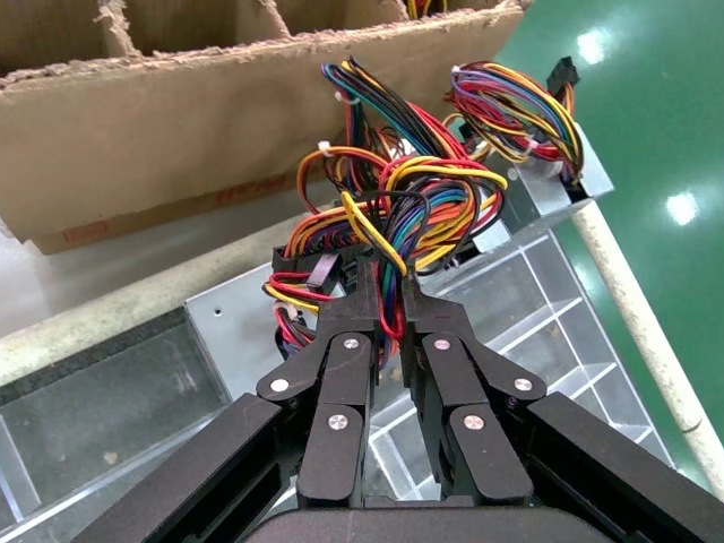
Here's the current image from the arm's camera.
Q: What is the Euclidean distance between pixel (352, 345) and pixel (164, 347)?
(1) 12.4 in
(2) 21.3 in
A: 1
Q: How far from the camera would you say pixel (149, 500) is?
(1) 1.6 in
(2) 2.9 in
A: 2
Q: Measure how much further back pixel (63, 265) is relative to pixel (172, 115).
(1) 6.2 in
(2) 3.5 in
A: 1
